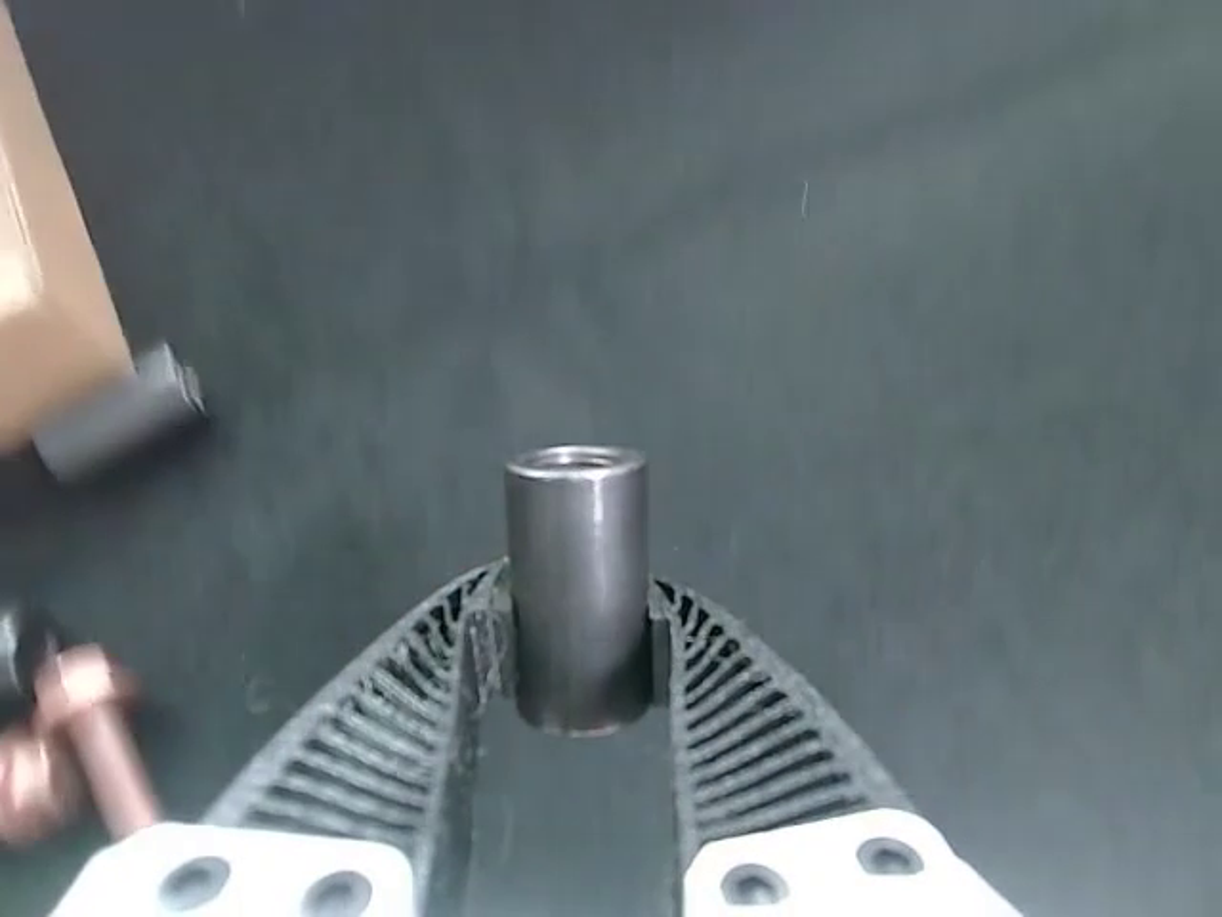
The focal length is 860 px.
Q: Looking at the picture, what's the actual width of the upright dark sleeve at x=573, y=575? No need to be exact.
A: about 2 centimetres
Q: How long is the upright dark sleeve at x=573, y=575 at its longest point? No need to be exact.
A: about 4 centimetres
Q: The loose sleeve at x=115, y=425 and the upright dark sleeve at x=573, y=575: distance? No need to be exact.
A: about 16 centimetres
